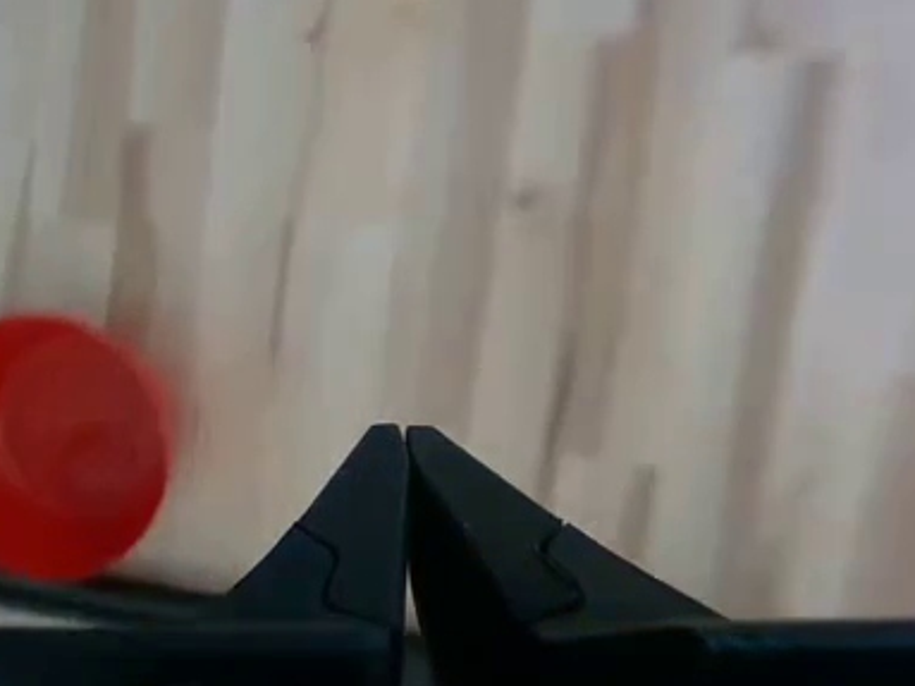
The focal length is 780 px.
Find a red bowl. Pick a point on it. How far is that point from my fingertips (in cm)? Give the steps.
Where the fingertips would meet: pixel (419, 467), depth ≈ 10.9 cm
Red bowl: pixel (44, 424), depth ≈ 38.1 cm
Ahead = object depth − fingertip depth = 38.1 − 10.9 = 27.2 cm
Right of the fingertips ≈ -15.7 cm
Down from the fingertips ≈ 2.5 cm
Distance = √(ahead² + right² + down²) = √(27.2² + (-15.7)² + 2.5²) = 31.5 cm
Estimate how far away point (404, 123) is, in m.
0.346
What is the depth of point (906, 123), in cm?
31.9
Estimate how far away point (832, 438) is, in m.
0.336
